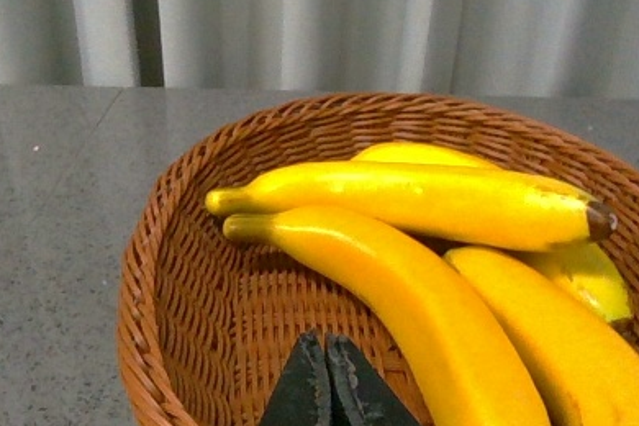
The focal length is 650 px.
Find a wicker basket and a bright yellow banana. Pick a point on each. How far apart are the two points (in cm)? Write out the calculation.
Wicker basket: at (215, 313), depth ≈ 31.9 cm
Bright yellow banana: at (505, 210), depth ≈ 31.0 cm
Offset across the image ≈ 14.7 cm
Depth offset = 31.9 - 31.0 = 0.9 cm
Straight-line distance = sqrt(offset across the image^2 + depth offset^2) = sqrt(14.7^2 + 0.9^2) = 14.7 cm
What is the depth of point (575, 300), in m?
0.292
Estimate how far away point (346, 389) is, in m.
0.083
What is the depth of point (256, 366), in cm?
30.1
